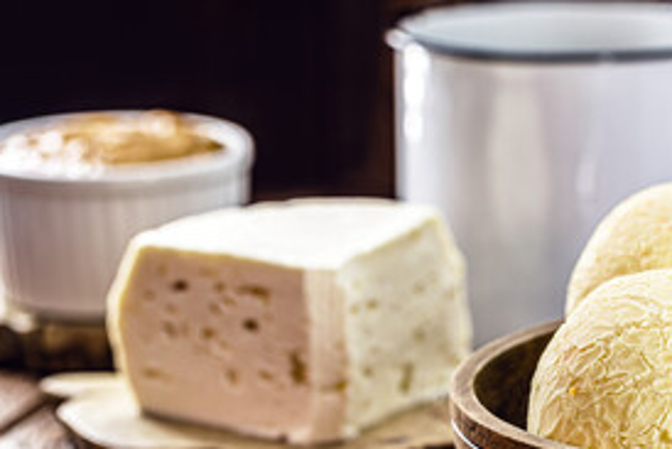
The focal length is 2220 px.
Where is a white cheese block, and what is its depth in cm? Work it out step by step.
Position in the image: (290, 317)
Edges: (109, 330), (464, 303)
Apparent size = sqrt((464 - 109)^2 + (330 - 303)^2) = 356 px
Actual size ≈ 8.6 cm
Depth = focal length * actual size / apparent size = 2220 * 8.6 / 356 = 53.6 cm
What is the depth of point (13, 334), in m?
0.607
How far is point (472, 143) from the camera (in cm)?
55.8
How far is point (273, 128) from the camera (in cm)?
83.5
